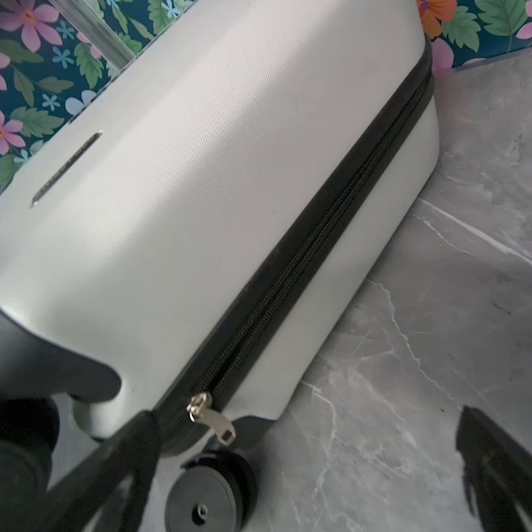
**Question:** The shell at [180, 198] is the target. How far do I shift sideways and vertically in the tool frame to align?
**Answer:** 5.8 cm left and 4.2 cm up

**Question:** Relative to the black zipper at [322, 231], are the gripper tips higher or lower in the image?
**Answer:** lower

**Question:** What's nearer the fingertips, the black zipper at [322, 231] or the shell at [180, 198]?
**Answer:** the shell

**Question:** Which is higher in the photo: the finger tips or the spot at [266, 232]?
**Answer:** the spot at [266, 232]

